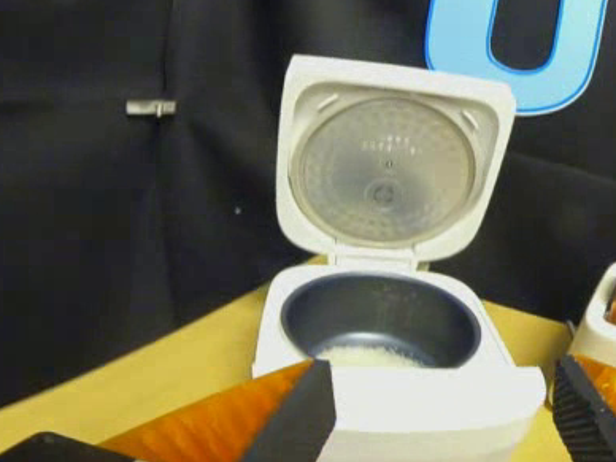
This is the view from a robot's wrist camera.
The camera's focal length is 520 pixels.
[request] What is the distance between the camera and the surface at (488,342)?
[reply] About 45.4 cm.
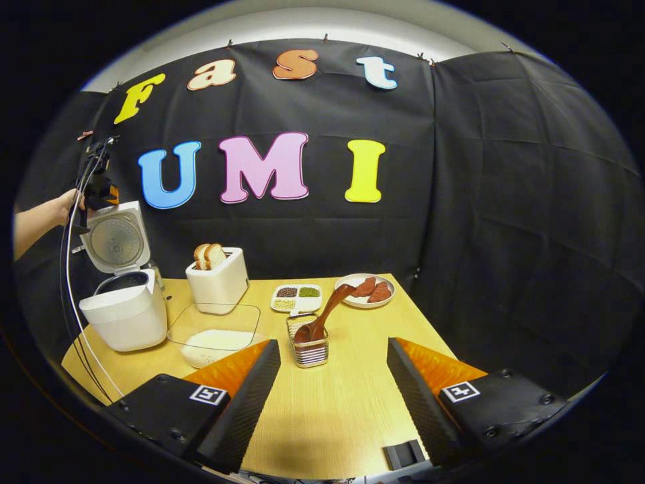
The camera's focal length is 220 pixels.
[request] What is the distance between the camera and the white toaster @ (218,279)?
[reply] About 54.3 cm.
